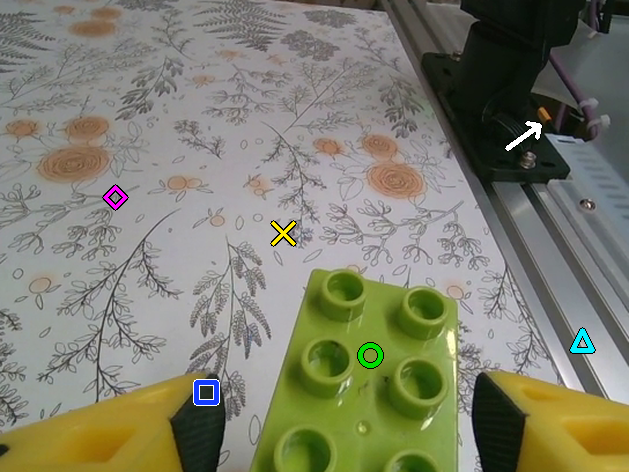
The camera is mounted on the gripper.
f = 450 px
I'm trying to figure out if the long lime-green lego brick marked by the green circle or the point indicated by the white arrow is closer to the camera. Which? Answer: the long lime-green lego brick marked by the green circle
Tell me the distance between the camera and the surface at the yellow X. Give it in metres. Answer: around 0.255 m
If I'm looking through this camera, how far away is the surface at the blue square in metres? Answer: around 0.086 m
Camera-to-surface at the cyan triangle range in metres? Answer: around 0.218 m
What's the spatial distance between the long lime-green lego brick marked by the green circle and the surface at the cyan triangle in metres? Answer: around 0.187 m
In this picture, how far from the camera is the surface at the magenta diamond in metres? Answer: around 0.264 m
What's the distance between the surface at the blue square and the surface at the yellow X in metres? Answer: around 0.172 m
